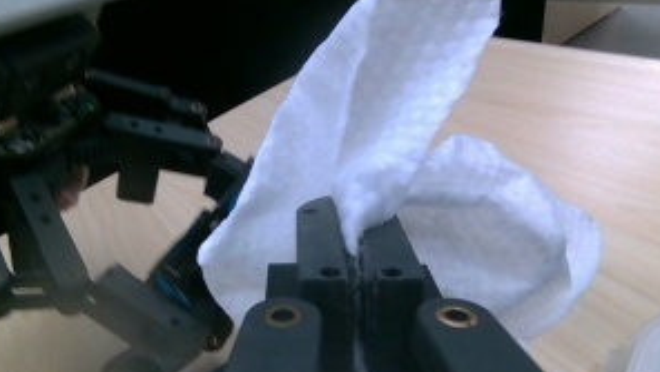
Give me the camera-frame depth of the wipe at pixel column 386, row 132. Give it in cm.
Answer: 10.2
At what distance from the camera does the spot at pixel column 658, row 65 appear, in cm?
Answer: 41.1
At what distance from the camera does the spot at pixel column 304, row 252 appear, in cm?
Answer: 7.9
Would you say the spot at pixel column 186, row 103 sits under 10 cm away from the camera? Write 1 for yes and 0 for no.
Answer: 0
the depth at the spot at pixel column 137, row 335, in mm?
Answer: 149
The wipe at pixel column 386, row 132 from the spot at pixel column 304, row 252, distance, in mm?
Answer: 35
